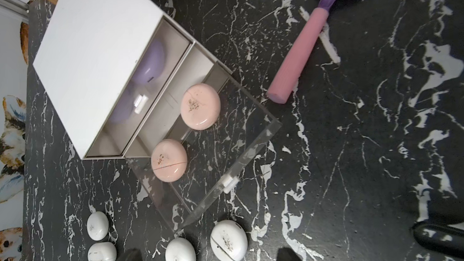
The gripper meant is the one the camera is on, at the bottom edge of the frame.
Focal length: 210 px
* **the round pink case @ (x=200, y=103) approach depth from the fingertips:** 16.1 centimetres
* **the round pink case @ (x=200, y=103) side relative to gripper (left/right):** Left
